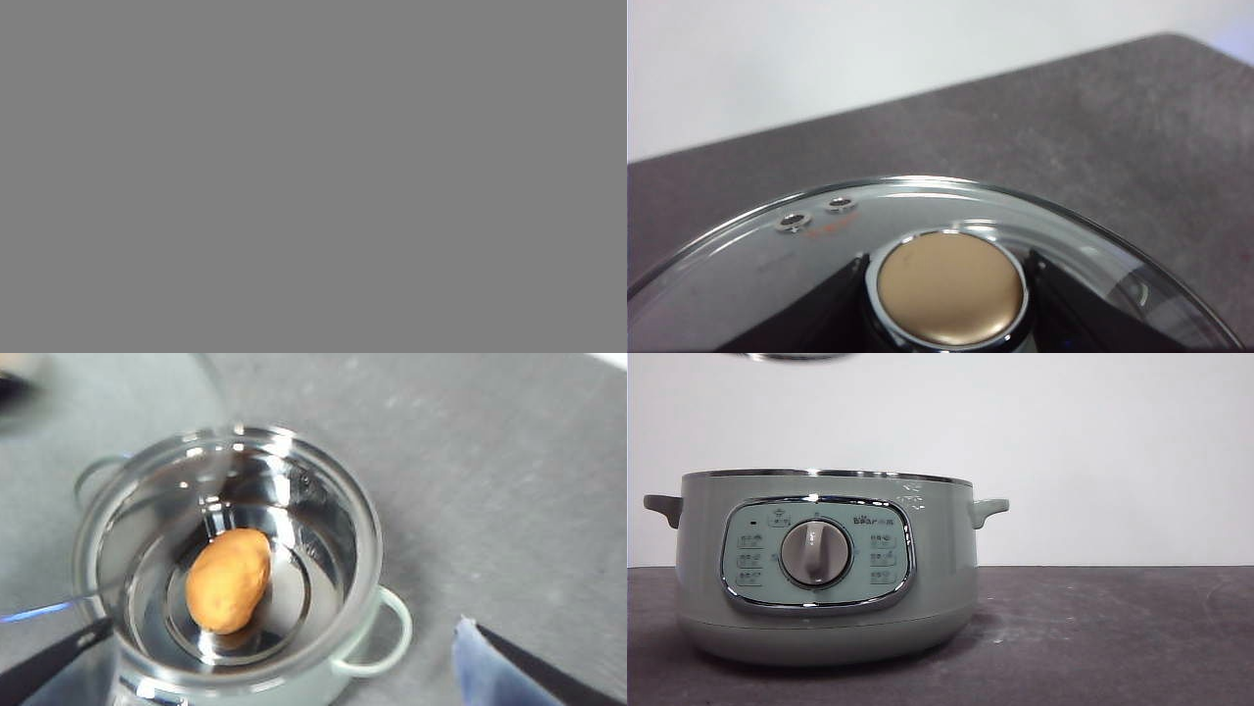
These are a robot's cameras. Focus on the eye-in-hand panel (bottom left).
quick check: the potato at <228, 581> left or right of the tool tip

Left

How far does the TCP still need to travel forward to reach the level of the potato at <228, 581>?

296 millimetres

